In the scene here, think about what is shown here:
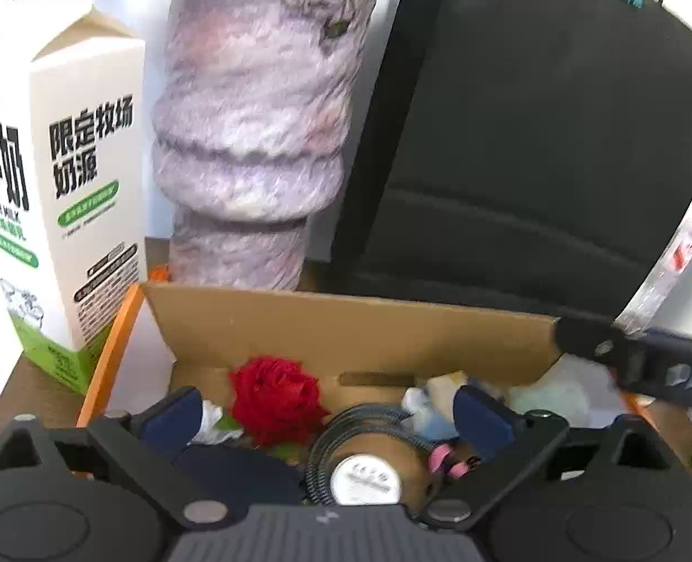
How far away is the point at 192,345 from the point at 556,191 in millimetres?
256

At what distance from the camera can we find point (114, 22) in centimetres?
13.2

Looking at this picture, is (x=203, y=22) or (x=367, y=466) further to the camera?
(x=367, y=466)

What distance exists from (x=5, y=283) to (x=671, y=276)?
600mm

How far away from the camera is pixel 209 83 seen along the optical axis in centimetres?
18.7

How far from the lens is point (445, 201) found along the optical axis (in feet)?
0.832

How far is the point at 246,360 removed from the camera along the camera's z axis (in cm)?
25.0

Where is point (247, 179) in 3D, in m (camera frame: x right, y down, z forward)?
(-0.054, -0.056, 0.220)

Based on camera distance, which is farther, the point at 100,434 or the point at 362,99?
the point at 362,99

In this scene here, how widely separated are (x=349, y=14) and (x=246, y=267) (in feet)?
0.568

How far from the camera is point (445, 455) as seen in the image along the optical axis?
0.735 ft

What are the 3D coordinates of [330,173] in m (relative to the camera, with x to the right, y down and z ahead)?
(-0.009, -0.067, 0.253)

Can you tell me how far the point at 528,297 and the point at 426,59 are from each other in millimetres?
196

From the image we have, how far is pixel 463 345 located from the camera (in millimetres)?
271

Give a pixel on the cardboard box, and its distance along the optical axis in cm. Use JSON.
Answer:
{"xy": [351, 327], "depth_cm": 24.6}

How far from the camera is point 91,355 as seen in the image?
197 mm

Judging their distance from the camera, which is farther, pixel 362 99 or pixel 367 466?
pixel 362 99

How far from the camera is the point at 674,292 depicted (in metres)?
0.296

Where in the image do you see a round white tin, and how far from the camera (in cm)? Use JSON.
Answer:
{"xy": [366, 480], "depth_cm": 21.2}
